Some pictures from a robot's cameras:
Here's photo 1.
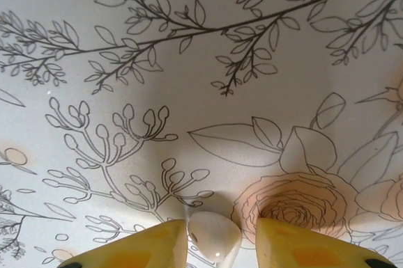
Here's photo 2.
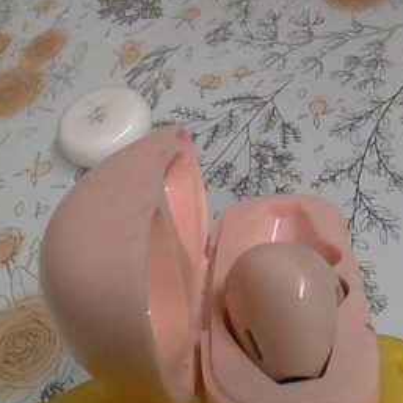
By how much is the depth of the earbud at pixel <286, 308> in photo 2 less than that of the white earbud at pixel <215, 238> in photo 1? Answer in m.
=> 0.02 m
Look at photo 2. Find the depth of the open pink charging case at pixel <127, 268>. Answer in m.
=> 0.06 m
